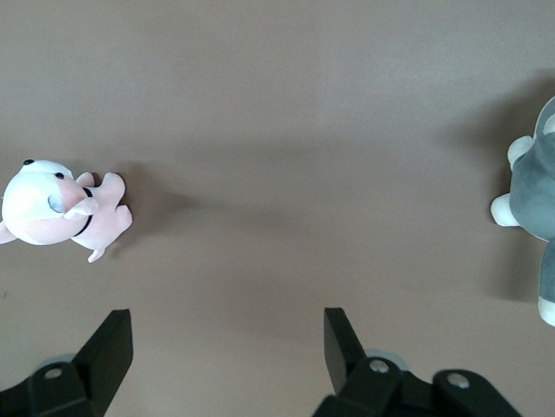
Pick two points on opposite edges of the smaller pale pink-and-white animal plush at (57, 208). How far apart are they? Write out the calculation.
True size ~ 18.7 cm
Edges: (3, 200), (131, 221)
Apparent size = sqrt((131 - 3)**2 + (221 - 200)**2) = 130 px
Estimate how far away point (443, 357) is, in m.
0.535
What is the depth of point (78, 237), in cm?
56.5
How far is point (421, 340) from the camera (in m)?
0.539
